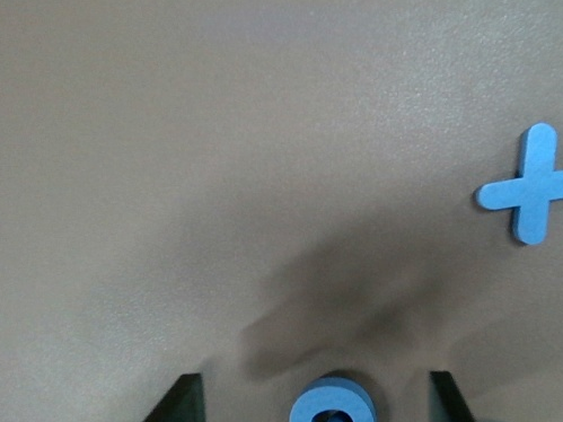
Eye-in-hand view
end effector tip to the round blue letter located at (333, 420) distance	0.014 metres.
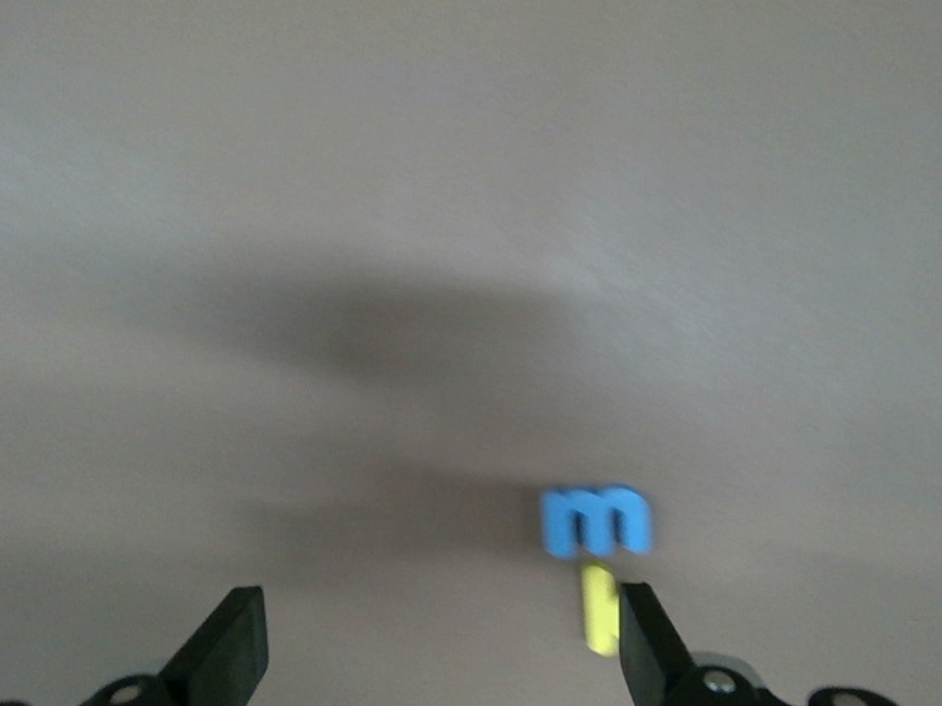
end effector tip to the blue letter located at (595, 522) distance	0.071 metres.
